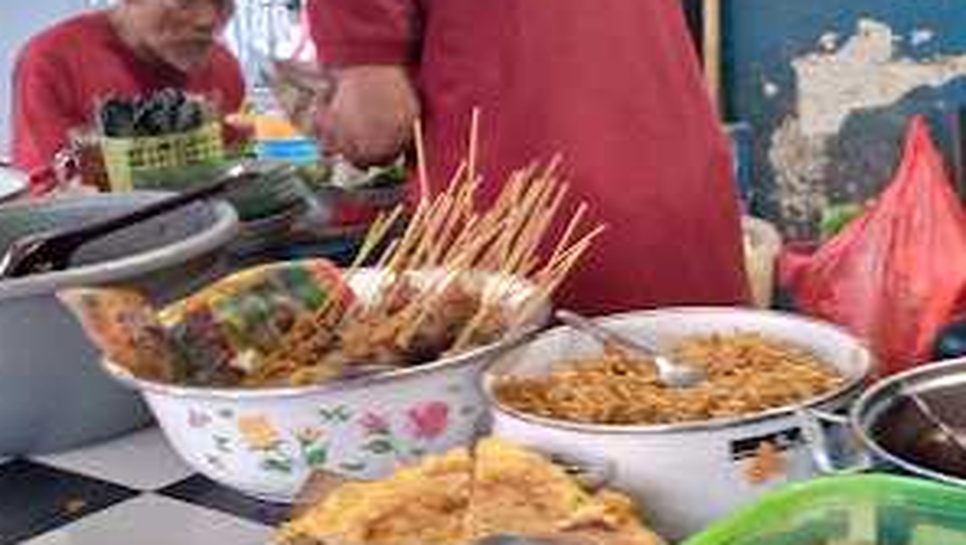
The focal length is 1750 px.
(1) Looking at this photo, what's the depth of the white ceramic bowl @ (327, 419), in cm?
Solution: about 102.8 cm
